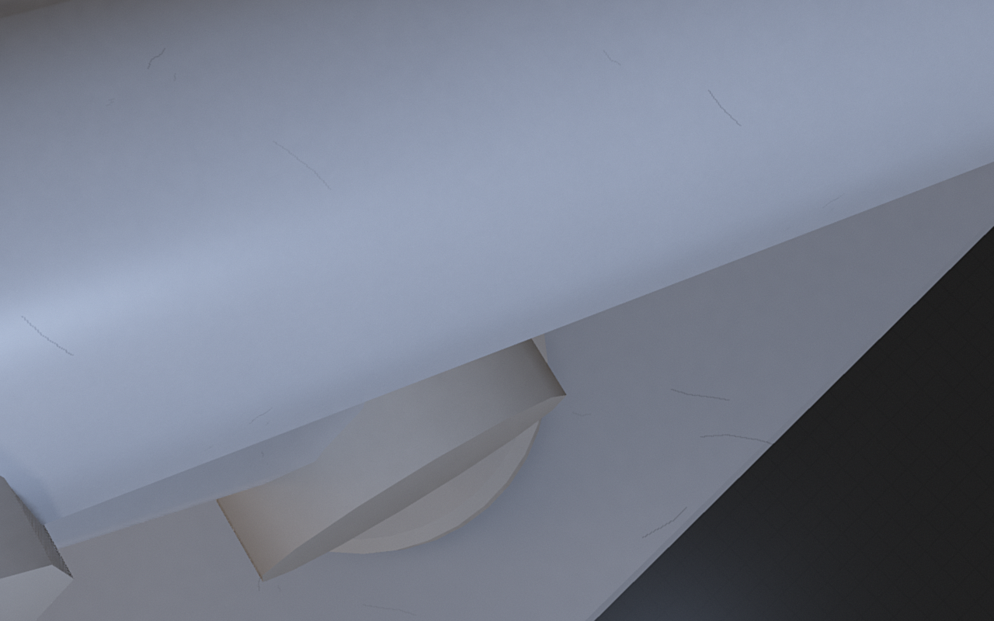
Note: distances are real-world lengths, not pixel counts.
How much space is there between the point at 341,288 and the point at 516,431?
187 millimetres

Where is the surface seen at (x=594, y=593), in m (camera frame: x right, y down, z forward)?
(0.029, 0.084, 0.434)

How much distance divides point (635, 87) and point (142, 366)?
66 millimetres

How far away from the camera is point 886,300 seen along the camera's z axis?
444mm

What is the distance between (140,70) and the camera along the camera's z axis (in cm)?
15.7

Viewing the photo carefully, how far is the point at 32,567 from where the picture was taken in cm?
15.1

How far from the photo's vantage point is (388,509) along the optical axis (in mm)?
345

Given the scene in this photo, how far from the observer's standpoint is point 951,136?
203 millimetres

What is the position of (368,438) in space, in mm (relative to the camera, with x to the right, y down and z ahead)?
(-26, 26, 295)

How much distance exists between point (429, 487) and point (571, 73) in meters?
0.20

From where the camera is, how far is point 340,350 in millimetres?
170

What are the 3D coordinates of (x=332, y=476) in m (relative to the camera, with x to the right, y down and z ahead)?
(-0.033, 0.033, 0.295)

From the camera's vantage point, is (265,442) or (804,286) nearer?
(265,442)

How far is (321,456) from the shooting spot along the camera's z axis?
296 millimetres

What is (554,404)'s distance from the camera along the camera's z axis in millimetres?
337

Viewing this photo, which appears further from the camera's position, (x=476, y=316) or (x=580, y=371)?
(x=580, y=371)

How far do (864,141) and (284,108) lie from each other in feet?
0.26

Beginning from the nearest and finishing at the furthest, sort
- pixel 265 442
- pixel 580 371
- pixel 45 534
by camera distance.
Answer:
pixel 45 534 < pixel 265 442 < pixel 580 371

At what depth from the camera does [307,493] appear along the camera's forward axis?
0.30 metres

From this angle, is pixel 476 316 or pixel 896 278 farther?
pixel 896 278

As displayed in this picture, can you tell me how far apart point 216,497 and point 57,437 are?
12.5 centimetres

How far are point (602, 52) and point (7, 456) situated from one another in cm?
8.1

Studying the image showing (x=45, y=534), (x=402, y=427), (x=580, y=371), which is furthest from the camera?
(x=580, y=371)
